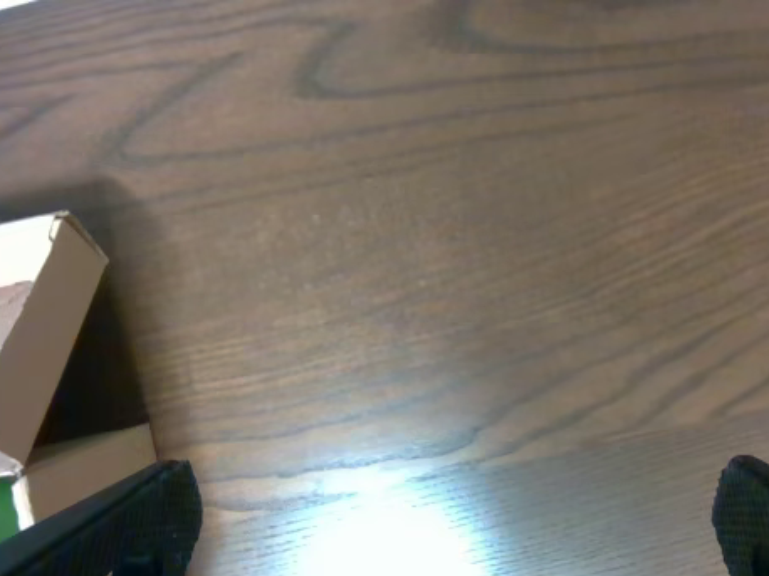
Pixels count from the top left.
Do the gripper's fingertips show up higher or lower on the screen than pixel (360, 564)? higher
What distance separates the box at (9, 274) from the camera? 13.0 in
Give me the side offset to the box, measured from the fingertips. left by 10.8 in
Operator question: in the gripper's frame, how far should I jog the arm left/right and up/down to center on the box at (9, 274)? left by 10.8 in, down by 2.0 in
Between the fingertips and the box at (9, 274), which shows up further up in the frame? the box at (9, 274)
